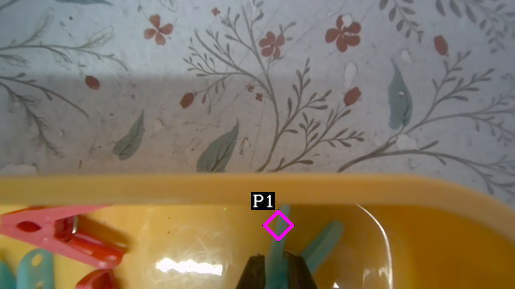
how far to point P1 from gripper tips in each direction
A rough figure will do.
0 cm to the right, then 0 cm up, then 2 cm forward.
